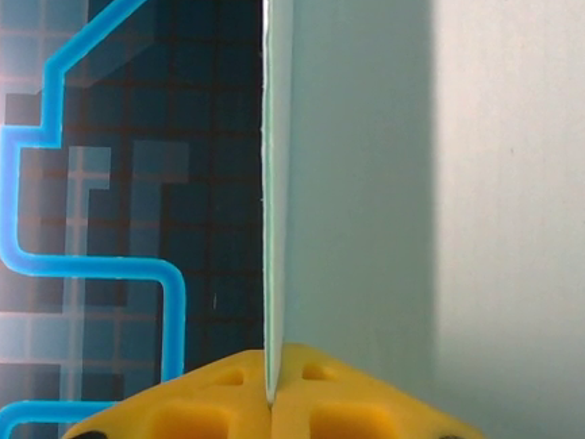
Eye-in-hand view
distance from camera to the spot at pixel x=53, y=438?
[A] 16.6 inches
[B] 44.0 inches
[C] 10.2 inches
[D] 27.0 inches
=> A
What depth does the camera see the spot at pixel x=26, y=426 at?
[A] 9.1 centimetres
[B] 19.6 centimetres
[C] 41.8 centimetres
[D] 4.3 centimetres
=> C
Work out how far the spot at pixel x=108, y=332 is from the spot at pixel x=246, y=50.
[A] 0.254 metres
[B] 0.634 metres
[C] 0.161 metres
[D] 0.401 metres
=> A
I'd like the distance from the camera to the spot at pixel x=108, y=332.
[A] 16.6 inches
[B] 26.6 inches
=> A
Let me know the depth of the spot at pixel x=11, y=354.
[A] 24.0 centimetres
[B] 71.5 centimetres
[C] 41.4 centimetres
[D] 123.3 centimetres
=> C
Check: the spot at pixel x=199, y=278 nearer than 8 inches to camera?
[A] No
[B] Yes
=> A
